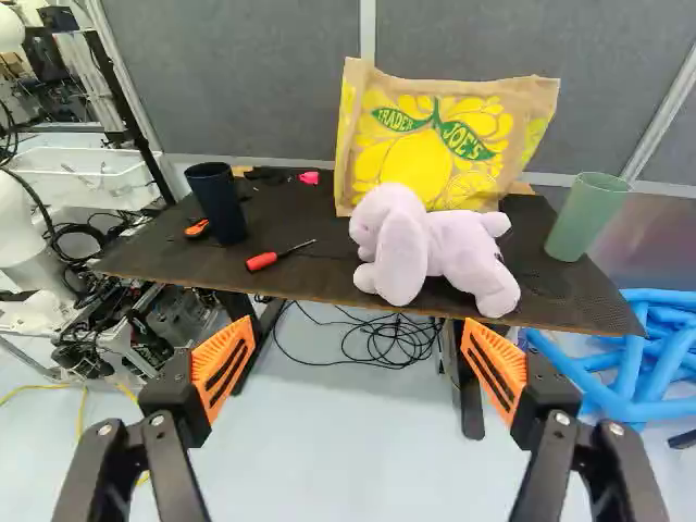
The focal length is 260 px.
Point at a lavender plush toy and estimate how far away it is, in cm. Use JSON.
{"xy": [407, 244], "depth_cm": 38.0}
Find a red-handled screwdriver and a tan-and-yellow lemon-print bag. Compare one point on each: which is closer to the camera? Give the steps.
Red-handled screwdriver: pixel (264, 260), depth: about 53.9 cm
Tan-and-yellow lemon-print bag: pixel (455, 140), depth: about 60.7 cm
Compare the depths: 53.9 < 60.7
Closer to the camera: red-handled screwdriver
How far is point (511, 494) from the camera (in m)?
0.722
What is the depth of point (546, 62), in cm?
65.0
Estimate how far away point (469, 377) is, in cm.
91.7
